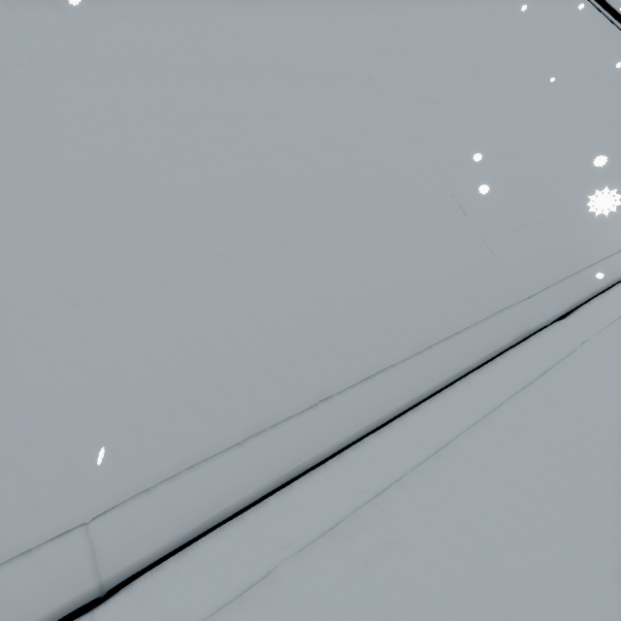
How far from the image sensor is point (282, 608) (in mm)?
1853

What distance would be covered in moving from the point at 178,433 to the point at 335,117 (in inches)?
177

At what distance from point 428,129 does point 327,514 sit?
566cm

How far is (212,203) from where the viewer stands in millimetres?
3227

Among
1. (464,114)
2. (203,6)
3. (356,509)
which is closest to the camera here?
(356,509)

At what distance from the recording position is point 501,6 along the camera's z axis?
938cm

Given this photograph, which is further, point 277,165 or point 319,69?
point 319,69

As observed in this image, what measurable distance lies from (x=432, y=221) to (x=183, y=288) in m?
3.28

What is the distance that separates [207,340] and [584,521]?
3.66m

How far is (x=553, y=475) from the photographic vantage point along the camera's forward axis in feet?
9.22

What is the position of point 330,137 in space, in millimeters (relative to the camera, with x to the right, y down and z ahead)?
(274, -2386, 4277)

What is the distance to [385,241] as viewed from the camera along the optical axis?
12.3ft

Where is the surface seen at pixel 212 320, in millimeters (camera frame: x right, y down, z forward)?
(-860, 89, 2711)

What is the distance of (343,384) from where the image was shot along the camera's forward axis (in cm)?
284

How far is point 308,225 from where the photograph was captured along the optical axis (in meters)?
3.50

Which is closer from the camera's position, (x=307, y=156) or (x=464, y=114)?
(x=307, y=156)

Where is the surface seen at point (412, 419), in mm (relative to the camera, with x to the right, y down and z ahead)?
(854, 911, 2592)

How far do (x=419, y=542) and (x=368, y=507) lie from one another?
0.45 m

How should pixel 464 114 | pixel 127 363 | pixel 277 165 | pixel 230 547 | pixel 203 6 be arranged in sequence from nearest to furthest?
pixel 230 547 → pixel 127 363 → pixel 277 165 → pixel 203 6 → pixel 464 114

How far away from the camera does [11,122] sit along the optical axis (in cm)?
291

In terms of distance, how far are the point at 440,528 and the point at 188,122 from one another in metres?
4.67

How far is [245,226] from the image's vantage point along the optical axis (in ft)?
10.6
